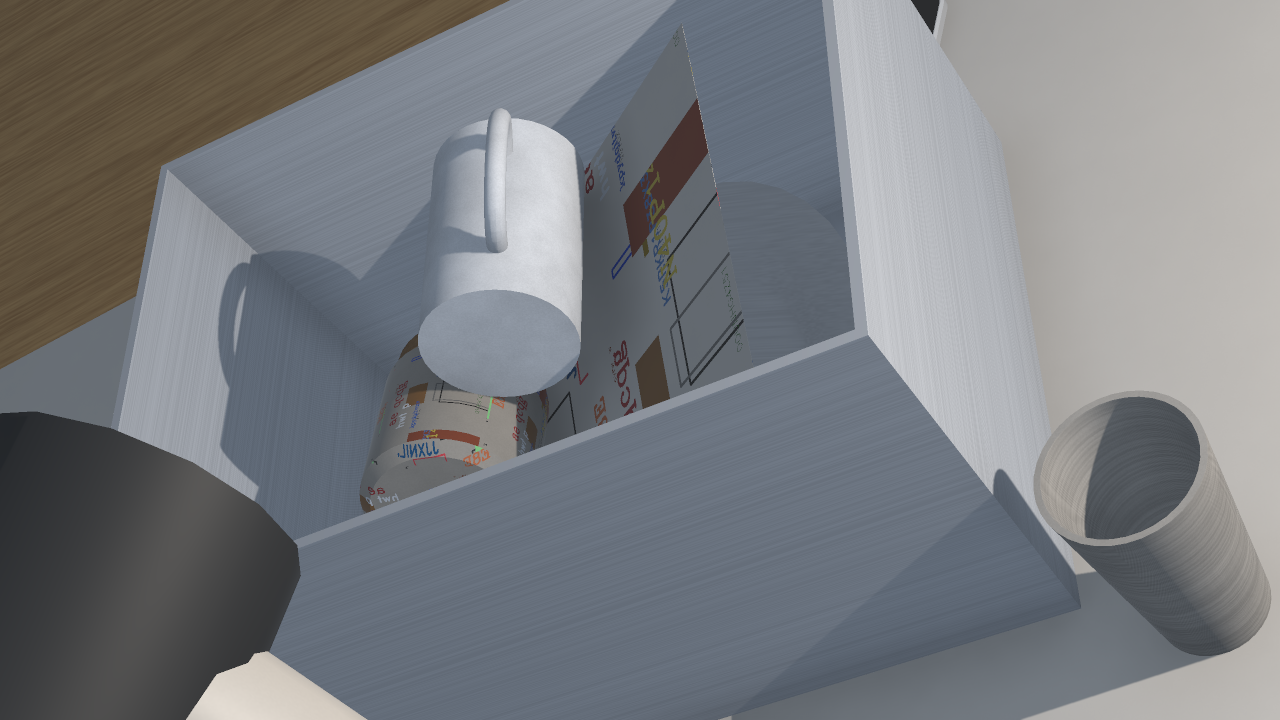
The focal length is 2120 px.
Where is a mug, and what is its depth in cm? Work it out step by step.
Position in the image: (504, 258)
Opposite edges: (494, 395), (519, 119)
Size in pixels = sqrt((519 - 494)**2 + (395 - 119)**2) = 277 px
True size ~ 13.6 cm
Depth = focal length * true size / size in pixels = 2120 * 13.6 / 277 = 104.1 cm
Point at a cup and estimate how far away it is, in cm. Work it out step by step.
Position in the image: (1133, 488)
Opposite edges: (1107, 581), (1219, 466)
Size in pixels = sqrt((1219 - 1107)**2 + (581 - 466)**2) = 161 px
True size ~ 6.6 cm
Depth = focal length * true size / size in pixels = 2120 * 6.6 / 161 = 86.9 cm
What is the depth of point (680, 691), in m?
1.00
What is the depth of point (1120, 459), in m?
0.89
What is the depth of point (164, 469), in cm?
45.9
